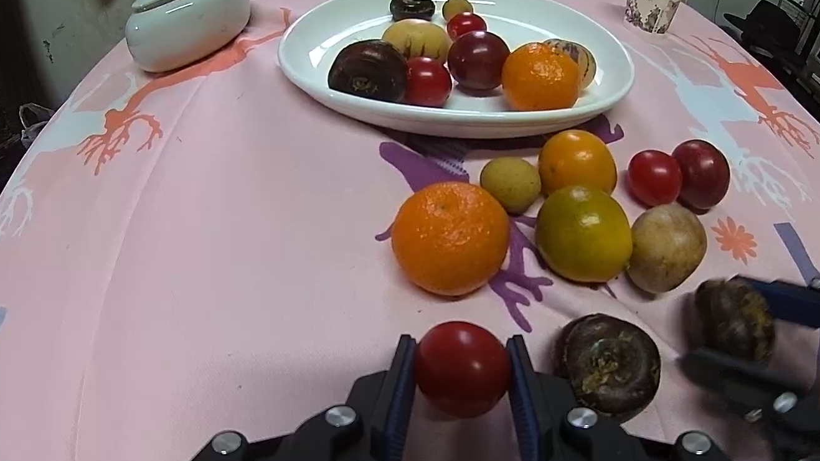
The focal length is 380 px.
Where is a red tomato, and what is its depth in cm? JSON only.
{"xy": [461, 364], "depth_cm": 10.3}
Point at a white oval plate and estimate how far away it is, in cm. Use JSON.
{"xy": [520, 17], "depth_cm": 31.0}
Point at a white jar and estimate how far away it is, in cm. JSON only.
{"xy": [187, 13], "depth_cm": 22.6}
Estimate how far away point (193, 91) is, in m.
0.231
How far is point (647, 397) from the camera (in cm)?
11.4
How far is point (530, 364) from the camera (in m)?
0.101
